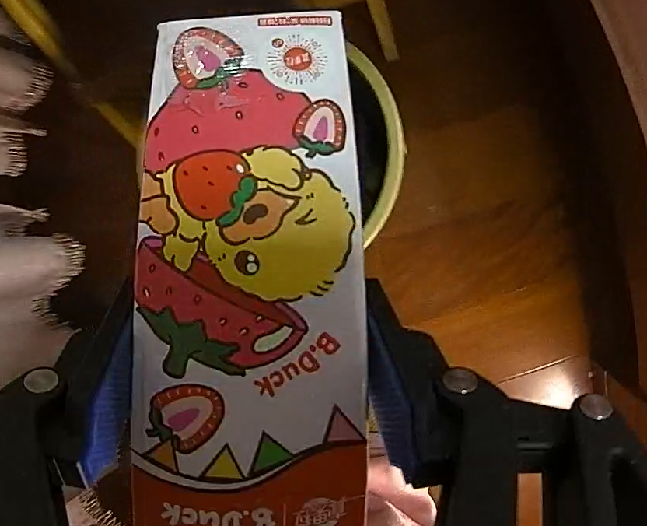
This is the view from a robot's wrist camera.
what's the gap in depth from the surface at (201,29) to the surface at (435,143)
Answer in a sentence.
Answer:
The surface at (435,143) is more remote from the camera than the surface at (201,29) by 457 mm.
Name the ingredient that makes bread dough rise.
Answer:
yeast
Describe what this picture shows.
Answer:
A black gripper with blue pads holds a white and red carton printed with a yellow cartoon duck and strawberries, above a round-rimmed container on a brown wooden floor.
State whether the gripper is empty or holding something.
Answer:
The gripper is holding something between its jaws.
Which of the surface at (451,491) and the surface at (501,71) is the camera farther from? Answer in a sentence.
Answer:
Ranking the surface at (451,491) and the surface at (501,71) by depth, the farther comes out as the surface at (501,71).
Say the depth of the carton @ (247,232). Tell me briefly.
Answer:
The camera is separated from the carton @ (247,232) by 104 mm.
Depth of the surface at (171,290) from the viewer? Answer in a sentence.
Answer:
From the lens, the surface at (171,290) is about 102 mm away.
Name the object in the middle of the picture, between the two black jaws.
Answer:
a B.Duck carton
